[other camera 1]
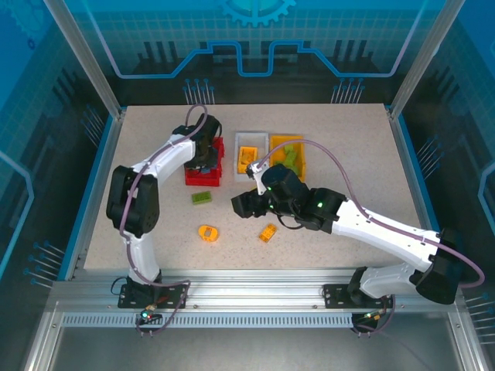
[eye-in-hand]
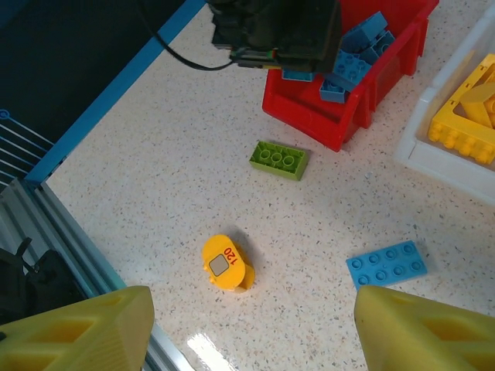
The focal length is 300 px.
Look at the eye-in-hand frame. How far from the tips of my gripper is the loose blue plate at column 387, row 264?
Estimated at 8.9 inches.
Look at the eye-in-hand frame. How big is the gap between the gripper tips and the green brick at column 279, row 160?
10.9 inches.
